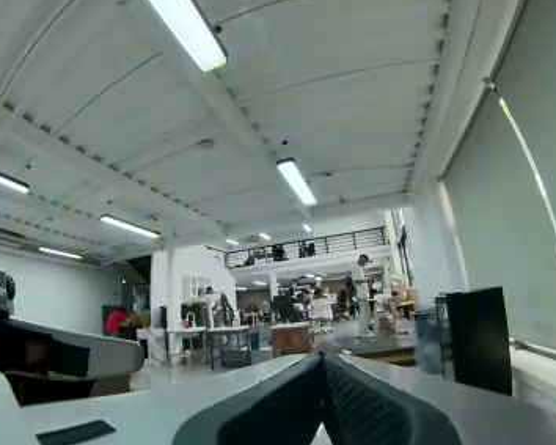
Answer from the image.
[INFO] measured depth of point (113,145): 2.43 m
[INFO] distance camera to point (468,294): 1.15 m
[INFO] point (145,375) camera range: 3.67 m
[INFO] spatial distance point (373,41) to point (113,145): 2.72 m
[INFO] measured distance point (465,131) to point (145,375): 5.92 m
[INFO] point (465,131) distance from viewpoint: 1.83 m
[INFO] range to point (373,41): 1.47 m
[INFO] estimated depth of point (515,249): 1.29 m
